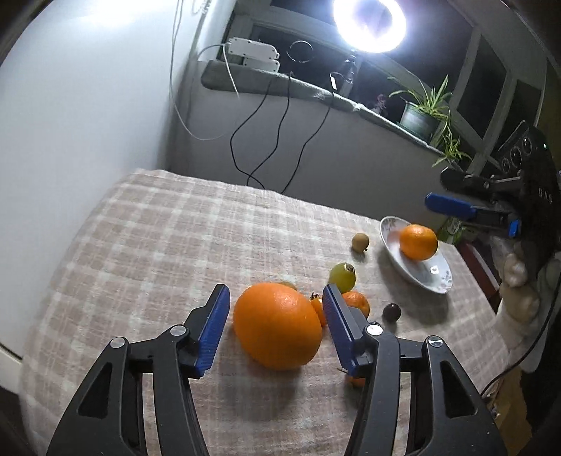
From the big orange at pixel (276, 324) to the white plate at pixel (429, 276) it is 32.8 cm.
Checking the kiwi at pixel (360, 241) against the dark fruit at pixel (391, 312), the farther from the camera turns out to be the kiwi.
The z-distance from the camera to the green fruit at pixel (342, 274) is 23.2 cm.
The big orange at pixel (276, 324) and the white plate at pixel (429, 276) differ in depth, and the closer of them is the big orange.
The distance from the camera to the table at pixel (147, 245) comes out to 20.6 cm.
